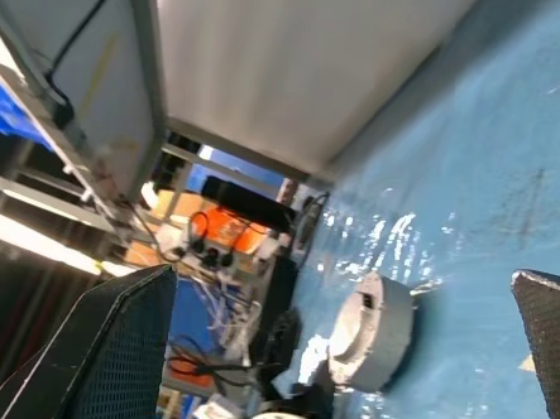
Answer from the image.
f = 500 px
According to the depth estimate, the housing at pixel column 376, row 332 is 354 millimeters from the camera.
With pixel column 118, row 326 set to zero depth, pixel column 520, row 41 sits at 336 millimeters.
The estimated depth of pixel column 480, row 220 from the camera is 344 millimeters.
